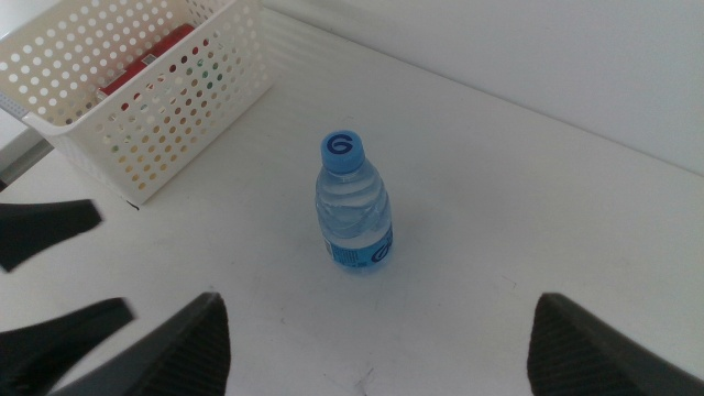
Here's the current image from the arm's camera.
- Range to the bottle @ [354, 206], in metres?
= 0.386
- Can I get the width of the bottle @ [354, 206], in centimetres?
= 5.8
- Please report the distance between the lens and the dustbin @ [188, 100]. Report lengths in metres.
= 0.531
